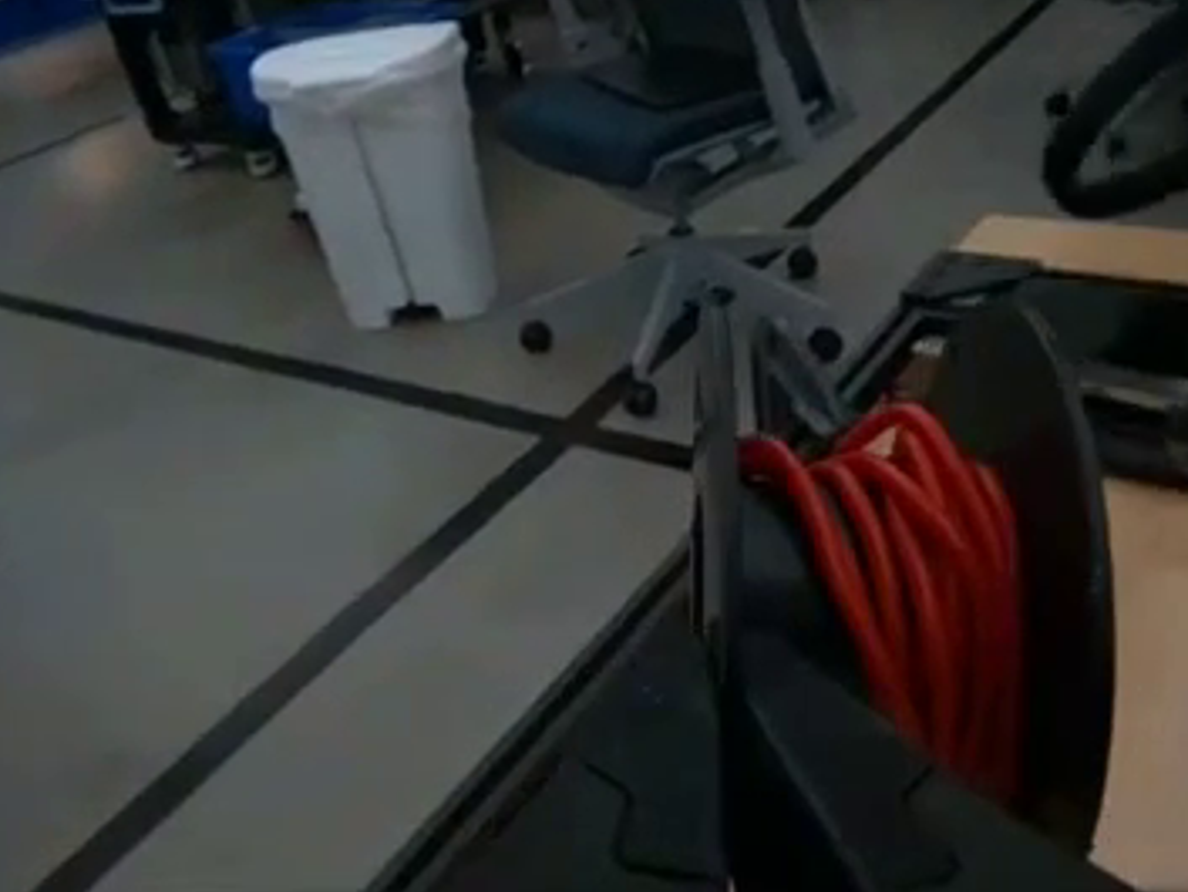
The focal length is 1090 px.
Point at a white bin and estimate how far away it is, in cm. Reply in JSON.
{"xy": [361, 92], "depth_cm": 218.8}
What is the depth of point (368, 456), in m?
2.10
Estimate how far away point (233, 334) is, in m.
2.67
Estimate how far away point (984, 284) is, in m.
0.61
